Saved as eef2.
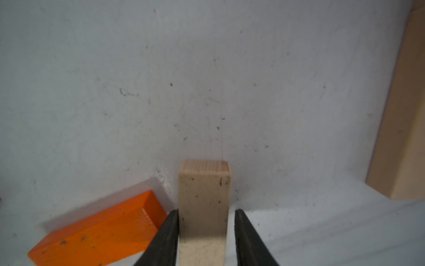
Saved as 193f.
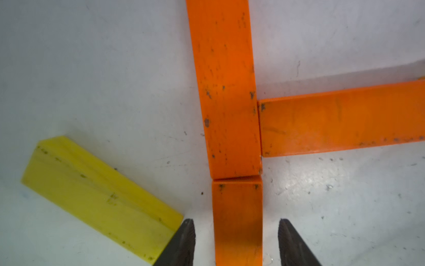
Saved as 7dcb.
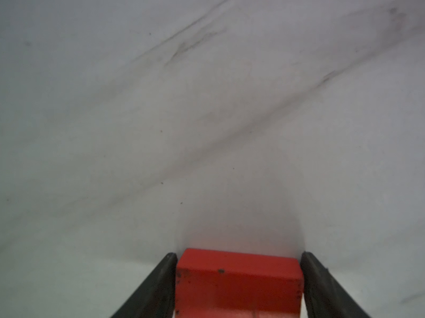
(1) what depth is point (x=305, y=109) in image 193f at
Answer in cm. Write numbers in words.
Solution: eight centimetres
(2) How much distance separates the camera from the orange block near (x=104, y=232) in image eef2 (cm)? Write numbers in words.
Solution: nine centimetres
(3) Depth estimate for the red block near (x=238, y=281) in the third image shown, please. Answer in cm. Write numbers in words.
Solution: eight centimetres
